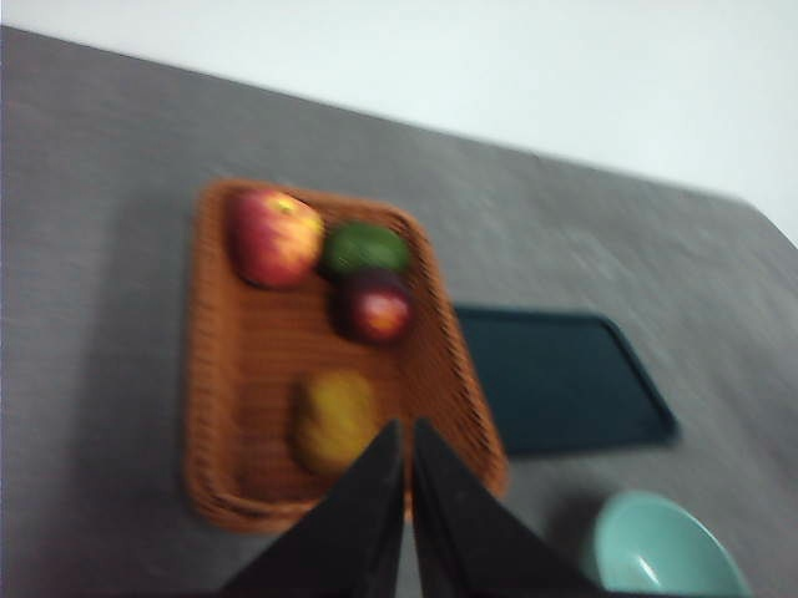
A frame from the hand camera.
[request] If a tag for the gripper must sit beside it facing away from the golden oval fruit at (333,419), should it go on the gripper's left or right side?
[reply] Right
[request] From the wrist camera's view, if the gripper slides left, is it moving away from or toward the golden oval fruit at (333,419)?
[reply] Toward
